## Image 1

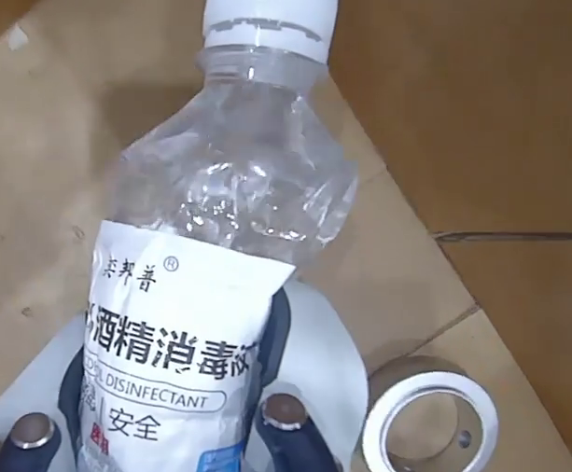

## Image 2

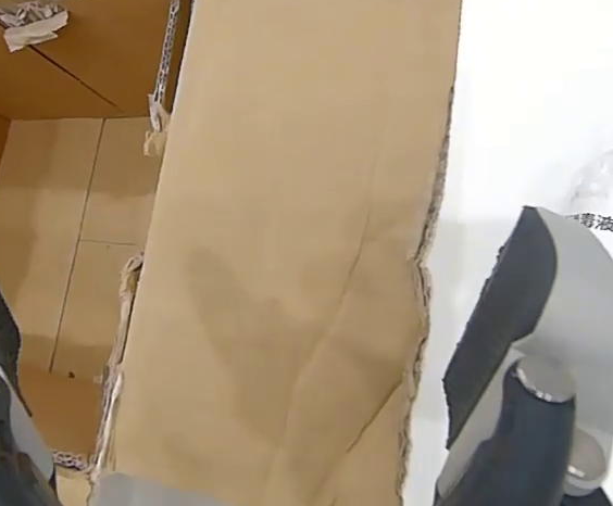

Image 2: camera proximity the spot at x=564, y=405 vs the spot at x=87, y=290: spot at x=564, y=405
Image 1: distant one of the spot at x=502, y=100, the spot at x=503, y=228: spot at x=503, y=228
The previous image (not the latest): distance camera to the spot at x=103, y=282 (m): 0.102
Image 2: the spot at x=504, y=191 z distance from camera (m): 0.339
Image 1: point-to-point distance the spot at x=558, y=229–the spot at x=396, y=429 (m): 0.103
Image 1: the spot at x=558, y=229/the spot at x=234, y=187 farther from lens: spot at x=558, y=229
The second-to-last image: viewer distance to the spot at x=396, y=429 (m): 0.186
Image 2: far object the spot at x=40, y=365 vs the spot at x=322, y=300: spot at x=40, y=365
